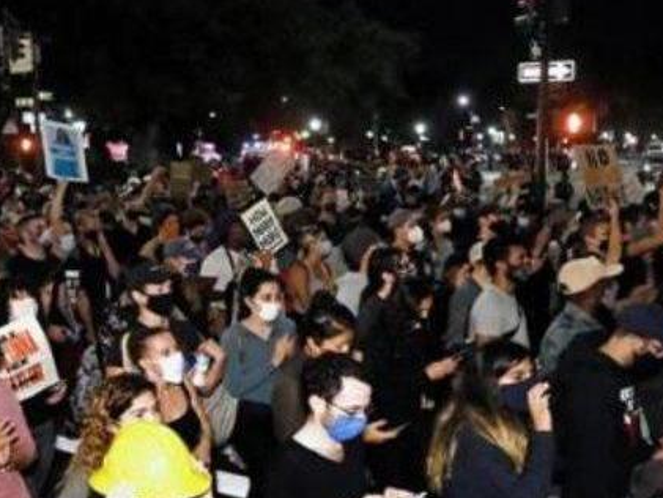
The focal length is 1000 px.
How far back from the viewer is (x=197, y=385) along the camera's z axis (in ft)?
20.1

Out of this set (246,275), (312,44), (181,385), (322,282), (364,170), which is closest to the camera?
(181,385)

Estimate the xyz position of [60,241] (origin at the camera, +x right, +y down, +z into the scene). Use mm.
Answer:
(-3045, -79, 11087)

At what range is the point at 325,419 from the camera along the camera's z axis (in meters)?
4.05

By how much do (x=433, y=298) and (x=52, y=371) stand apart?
385 cm

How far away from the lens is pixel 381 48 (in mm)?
54878

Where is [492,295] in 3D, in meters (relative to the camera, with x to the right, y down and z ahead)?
(1.17, 0.34, 7.38)

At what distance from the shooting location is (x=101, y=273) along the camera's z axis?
40.0ft

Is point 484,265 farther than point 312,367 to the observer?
Yes

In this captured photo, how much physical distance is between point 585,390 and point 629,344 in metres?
0.34

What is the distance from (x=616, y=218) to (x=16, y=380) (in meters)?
5.90

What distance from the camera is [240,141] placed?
54463 millimetres

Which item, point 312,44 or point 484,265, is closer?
point 484,265

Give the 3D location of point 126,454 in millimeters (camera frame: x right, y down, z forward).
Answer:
(-699, 700, 3351)

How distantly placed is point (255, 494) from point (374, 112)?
52.2m

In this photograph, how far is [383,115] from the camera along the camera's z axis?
2862 inches

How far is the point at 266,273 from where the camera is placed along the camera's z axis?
21.1 feet

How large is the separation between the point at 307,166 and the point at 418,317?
83.0 ft

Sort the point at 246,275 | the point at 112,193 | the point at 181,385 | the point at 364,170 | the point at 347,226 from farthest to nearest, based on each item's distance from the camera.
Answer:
the point at 364,170
the point at 112,193
the point at 347,226
the point at 246,275
the point at 181,385

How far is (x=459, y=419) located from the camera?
447 centimetres

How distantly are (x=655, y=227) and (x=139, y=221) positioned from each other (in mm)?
6717

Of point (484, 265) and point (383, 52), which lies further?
point (383, 52)

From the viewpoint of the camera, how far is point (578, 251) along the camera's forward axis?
32.4 feet
